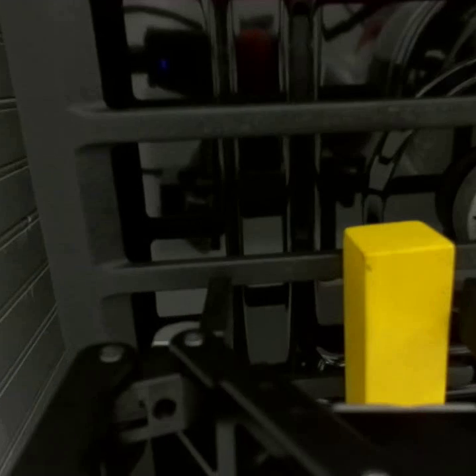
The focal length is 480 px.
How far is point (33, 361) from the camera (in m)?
0.360
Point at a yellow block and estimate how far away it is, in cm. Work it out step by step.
Location: (404, 324)
Edges: (343, 314), (451, 314)
Size in pixels = 451 - 343 = 108 px
Physical size ≈ 3.3 cm
Depth = focal length · physical size / size in pixels = 480 · 3.3 / 108 = 14.7 cm
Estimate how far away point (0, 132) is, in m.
0.325
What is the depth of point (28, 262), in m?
0.362
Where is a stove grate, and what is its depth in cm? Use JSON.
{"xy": [188, 272], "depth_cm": 16.4}
